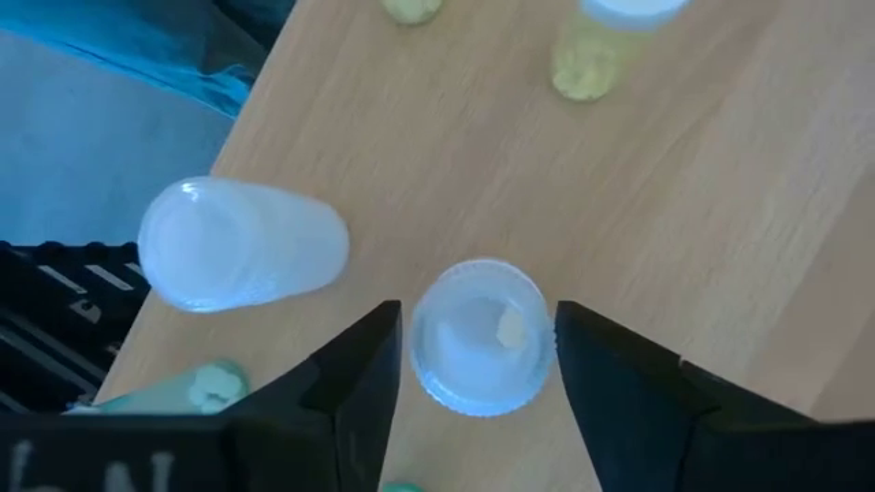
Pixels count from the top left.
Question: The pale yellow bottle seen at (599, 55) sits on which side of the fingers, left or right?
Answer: right

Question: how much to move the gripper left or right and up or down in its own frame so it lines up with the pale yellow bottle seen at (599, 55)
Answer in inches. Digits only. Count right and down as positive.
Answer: 1.7, -2.5

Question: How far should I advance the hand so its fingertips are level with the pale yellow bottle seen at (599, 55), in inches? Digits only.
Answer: 2.3

